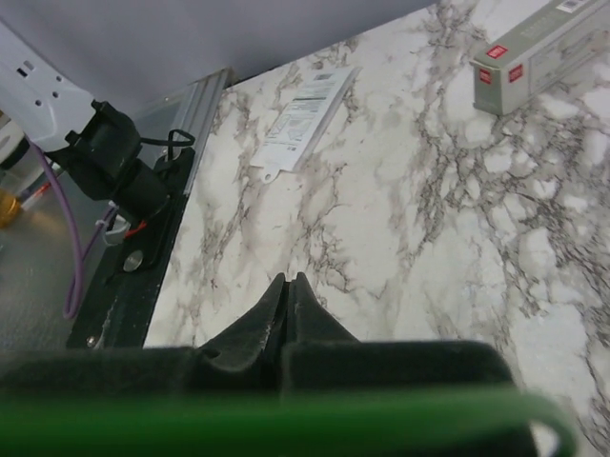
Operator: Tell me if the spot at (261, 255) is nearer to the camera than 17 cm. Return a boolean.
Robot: false
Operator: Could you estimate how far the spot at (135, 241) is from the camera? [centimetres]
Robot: 47.7
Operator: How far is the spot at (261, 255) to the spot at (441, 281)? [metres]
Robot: 0.178
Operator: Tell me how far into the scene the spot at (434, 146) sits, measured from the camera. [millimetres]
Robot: 357
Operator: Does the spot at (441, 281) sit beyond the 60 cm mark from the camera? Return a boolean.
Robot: false
